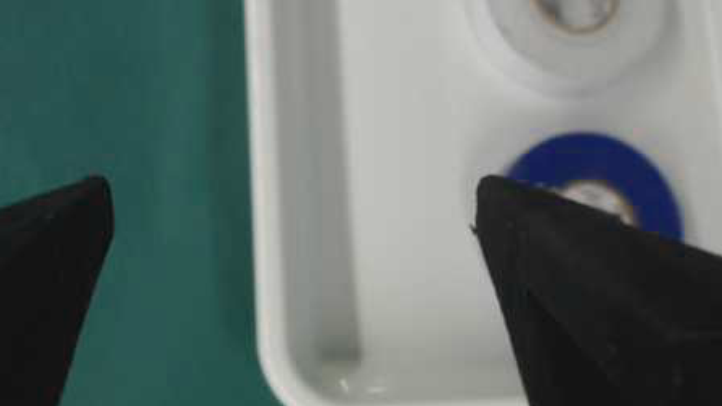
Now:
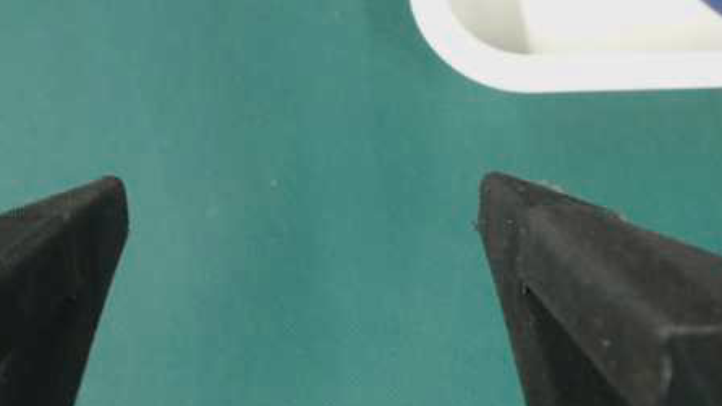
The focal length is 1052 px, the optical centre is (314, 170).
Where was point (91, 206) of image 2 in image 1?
on the gripper
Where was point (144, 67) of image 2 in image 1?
hidden
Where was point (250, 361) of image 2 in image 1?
out of view
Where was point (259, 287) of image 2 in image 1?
out of view
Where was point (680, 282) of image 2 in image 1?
on the gripper
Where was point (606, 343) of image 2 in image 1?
on the gripper
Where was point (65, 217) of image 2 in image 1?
on the gripper
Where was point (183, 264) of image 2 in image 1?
out of view
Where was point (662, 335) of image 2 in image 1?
on the gripper
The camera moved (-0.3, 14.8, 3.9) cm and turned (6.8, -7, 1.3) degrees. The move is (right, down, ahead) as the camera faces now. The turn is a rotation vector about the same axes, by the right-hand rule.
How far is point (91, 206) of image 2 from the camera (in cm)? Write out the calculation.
In image 1: it moves with the camera, so can't triangulate
Depth by eye ≈ 13.8 cm
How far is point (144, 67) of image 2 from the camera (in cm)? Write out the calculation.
In image 1: hidden, so can't triangulate
Depth by eye ≈ 33.2 cm
